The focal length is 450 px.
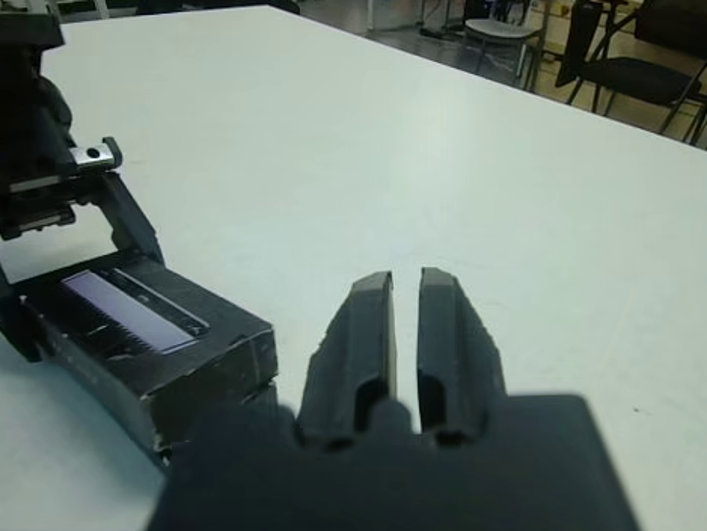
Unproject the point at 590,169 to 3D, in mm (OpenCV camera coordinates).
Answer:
(226, -92, 414)

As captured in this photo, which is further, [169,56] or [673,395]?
[169,56]

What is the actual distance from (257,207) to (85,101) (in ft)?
0.87

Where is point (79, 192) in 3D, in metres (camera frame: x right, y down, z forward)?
(-0.140, -0.037, 0.250)

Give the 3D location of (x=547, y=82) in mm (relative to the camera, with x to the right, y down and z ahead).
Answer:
(1071, -1009, 2437)

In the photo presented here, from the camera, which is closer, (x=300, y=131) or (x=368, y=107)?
(x=300, y=131)

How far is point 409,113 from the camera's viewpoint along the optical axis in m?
0.50

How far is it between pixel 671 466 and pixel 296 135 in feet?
1.28

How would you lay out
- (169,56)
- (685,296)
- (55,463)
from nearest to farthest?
1. (55,463)
2. (685,296)
3. (169,56)

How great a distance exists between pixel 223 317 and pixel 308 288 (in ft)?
0.26

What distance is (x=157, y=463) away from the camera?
0.585 ft

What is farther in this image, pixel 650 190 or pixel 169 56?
pixel 169 56

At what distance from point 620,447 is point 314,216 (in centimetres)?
24.0

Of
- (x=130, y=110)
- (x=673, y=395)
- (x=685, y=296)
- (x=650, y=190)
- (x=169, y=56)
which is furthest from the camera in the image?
(x=169, y=56)

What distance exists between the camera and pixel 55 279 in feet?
0.74

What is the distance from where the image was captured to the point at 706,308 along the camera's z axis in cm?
26.4

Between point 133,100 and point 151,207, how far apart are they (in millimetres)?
213

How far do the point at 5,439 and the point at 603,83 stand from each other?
234.9cm

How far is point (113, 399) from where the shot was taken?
0.588ft

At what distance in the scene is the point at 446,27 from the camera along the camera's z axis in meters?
3.55

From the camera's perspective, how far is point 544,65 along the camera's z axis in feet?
8.13

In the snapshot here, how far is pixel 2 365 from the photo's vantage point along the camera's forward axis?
221 mm

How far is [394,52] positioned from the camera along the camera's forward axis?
69.0 cm
